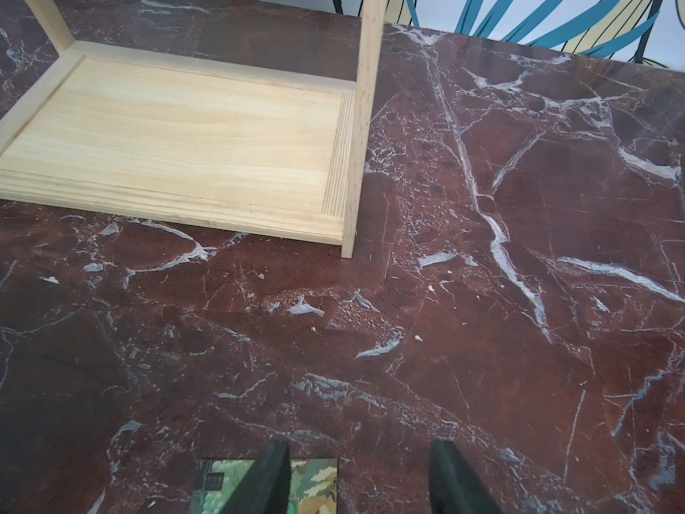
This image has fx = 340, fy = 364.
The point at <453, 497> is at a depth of 7.2 centimetres.
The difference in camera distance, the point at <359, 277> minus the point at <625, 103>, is -13.7 centimetres.
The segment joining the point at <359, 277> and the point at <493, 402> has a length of 12.4 centimetres.
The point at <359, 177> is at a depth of 20.1 centimetres.
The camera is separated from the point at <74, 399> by 21.4 centimetres.
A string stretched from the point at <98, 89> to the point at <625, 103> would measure 57.6 centimetres.
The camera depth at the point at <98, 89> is 32.5 centimetres.
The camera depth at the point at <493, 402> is 22.2 centimetres.
